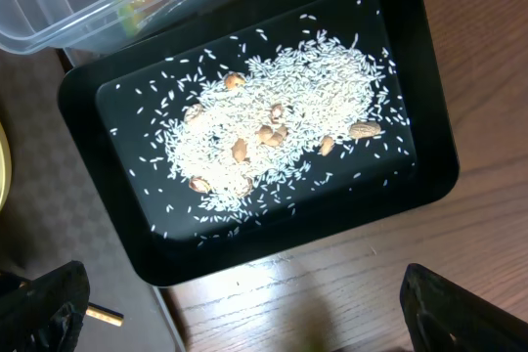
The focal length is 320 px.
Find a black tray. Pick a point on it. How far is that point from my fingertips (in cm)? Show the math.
Where the fingertips would meet: at (239, 291), depth ≈ 9.5 cm
Black tray: at (410, 176), depth ≈ 28.3 cm
Ahead = object depth − fingertip depth = 28.3 − 9.5 = 18.8 cm
Right of the fingertips ≈ 15.2 cm
Down from the fingertips ≈ -3.3 cm
Distance = √(ahead² + right² + down²) = √(18.8² + 15.2² + (-3.3)²) = 24.4 cm
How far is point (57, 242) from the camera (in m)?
0.30
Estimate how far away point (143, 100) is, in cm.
27.3
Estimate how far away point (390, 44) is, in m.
0.26
